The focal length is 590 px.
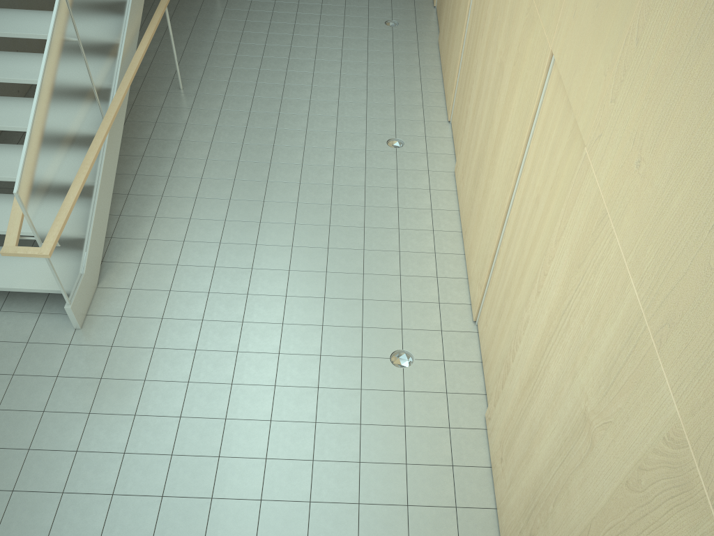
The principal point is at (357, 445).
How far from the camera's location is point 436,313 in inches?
194

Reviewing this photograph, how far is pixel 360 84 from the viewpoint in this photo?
7011 mm

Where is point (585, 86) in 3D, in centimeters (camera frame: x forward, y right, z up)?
(269, 104, 163)

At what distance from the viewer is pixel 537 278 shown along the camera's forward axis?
10.7ft

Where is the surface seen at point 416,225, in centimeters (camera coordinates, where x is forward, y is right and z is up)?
(558, 56, 207)

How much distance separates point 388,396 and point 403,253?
1654 millimetres

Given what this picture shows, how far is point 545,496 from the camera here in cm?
300

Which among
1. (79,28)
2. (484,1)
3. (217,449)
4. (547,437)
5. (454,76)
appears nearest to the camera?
(547,437)

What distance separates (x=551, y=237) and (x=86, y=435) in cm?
324

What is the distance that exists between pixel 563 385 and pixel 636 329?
0.70 m

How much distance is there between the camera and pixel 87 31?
4.63 m

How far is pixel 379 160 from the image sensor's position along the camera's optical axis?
20.2ft

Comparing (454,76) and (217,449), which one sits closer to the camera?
(217,449)

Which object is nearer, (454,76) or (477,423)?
(477,423)

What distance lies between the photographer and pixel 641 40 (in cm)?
218

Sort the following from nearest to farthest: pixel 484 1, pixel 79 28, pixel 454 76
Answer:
pixel 79 28 < pixel 484 1 < pixel 454 76

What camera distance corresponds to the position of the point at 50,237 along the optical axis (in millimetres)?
3962

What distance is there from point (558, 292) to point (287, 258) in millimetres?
2956

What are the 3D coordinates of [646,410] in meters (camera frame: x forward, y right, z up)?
(2.04, 0.99, 0.12)

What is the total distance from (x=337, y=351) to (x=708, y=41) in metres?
3.17

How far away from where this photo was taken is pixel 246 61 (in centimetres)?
719

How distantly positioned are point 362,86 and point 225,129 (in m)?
1.80

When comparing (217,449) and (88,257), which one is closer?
(217,449)
